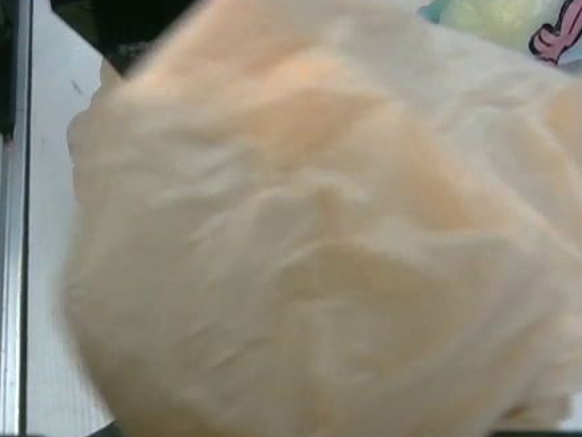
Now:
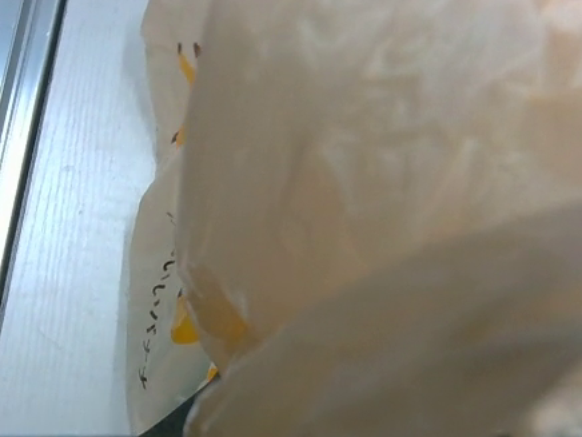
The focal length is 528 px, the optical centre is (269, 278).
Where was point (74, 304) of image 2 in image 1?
[79, 414]
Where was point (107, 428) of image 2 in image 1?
out of view
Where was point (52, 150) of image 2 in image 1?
[40, 303]
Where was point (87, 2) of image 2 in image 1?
[43, 191]
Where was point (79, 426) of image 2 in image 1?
out of view
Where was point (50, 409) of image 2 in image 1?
out of view
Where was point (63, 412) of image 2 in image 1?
out of view
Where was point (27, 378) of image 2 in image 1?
out of view
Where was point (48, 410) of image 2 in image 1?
out of view
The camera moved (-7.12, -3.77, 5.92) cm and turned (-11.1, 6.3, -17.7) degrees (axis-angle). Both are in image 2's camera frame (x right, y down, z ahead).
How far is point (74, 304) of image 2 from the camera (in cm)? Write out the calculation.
Same point in image 1: (79, 414)
Lens distortion: small
Corrected for the turn = (79, 414) rotated by (11.1, -6.3, 17.7) degrees = (-2, 240)
Shift in x = -2 − 74 = -76 px
Pixels from centre = -2 − 269 = -271 px
Depth = (focal length × move right − pixels from centre × move ahead) ÷ shift = (528 × (-7.12) − (-271) × 5.92) ÷ (-76) = (-3759.36 − (-1604.32)) ÷ (-76) = -2155.04 ÷ (-76) = 28.4 cm
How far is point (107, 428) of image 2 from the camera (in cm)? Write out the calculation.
Same point in image 1: out of view, so can't triangulate
Depth ≈ 27.5 cm
